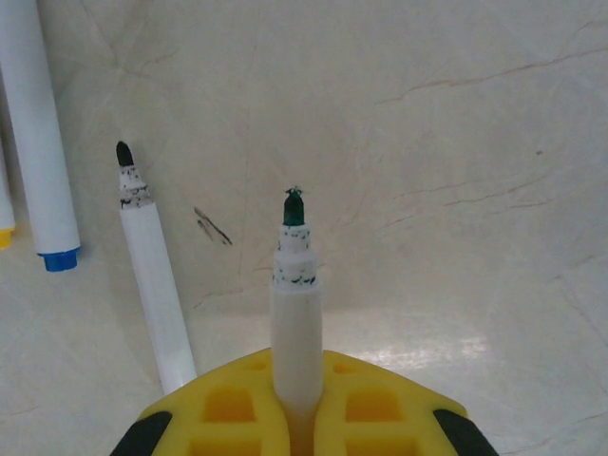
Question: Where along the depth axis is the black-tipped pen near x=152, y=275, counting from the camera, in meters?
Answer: 0.10 meters

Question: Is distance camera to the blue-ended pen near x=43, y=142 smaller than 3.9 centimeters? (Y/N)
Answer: N

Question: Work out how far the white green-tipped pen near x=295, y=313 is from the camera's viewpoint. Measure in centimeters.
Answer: 6 centimeters

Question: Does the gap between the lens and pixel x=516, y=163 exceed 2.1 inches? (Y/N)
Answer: Y

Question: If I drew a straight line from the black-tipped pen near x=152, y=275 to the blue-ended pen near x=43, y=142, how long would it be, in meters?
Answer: 0.04 meters

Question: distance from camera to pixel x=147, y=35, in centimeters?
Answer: 9 centimeters

